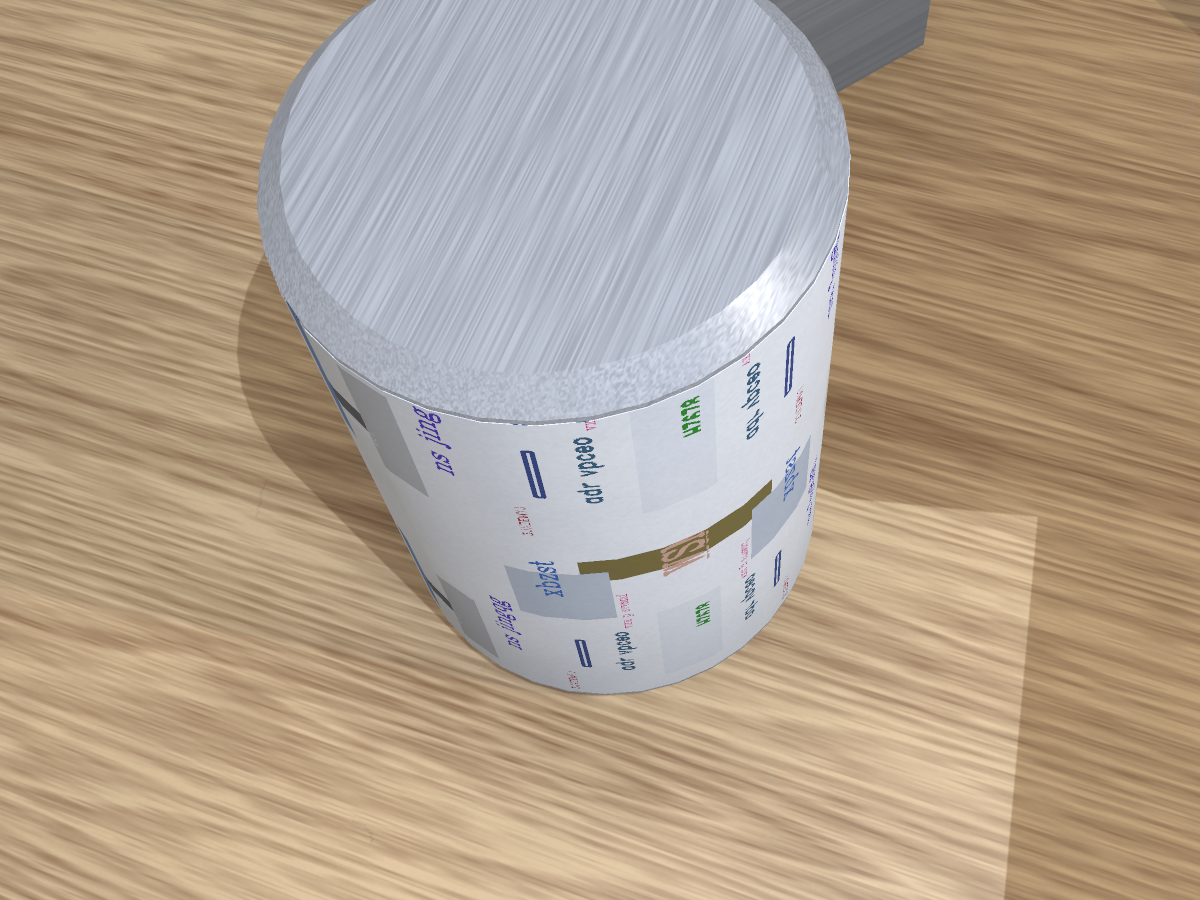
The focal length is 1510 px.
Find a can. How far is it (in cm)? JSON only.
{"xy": [574, 310], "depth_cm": 17.3}
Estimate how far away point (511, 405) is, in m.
0.171
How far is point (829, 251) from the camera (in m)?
0.179
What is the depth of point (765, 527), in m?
0.225
